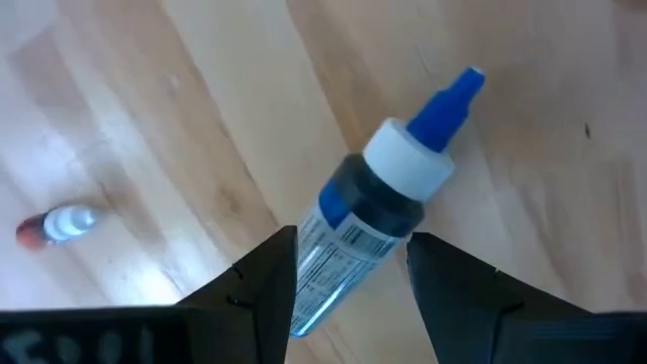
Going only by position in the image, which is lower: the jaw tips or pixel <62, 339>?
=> Pixel <62, 339>
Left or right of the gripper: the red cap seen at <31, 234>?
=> Left
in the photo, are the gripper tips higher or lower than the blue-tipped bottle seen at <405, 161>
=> Lower
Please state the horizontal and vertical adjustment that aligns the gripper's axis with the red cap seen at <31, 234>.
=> Left by 17 cm; down by 3 cm
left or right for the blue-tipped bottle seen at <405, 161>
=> Right
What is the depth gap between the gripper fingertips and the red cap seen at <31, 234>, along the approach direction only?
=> About 6 cm
